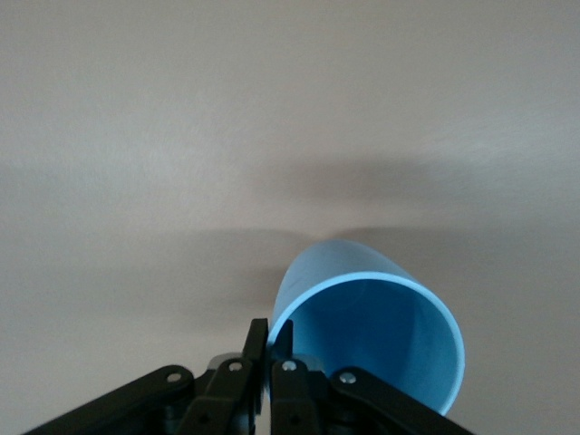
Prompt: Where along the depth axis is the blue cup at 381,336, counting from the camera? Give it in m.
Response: ~0.189 metres

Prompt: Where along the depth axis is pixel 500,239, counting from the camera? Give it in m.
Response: ~0.250 metres

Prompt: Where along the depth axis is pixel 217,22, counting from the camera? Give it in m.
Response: ~0.226 metres

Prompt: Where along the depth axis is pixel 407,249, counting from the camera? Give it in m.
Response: ~0.250 metres

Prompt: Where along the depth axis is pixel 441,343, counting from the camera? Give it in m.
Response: ~0.140 metres

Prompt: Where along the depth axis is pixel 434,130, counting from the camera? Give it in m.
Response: ~0.238 metres

